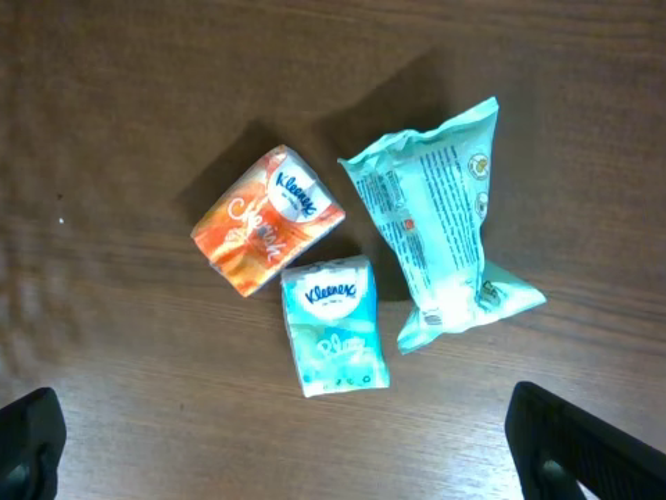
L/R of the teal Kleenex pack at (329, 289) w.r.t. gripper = Right
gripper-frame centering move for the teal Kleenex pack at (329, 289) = 23 millimeters right / 57 millimeters down
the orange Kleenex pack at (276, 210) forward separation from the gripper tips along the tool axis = 165 millimeters
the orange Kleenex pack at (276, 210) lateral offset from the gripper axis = 7 millimeters left
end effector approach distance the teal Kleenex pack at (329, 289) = 146 millimeters
